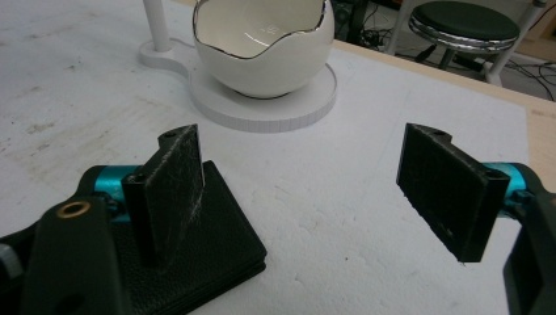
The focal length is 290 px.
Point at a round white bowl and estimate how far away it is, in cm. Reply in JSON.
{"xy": [262, 38], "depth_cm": 32.2}
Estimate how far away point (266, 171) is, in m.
0.24
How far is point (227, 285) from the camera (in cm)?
16.7
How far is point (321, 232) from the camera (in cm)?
20.4
